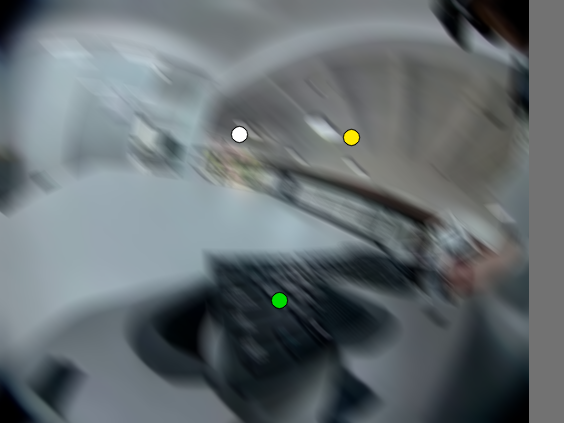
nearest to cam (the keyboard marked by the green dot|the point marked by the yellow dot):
keyboard marked by the green dot
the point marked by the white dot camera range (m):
5.08
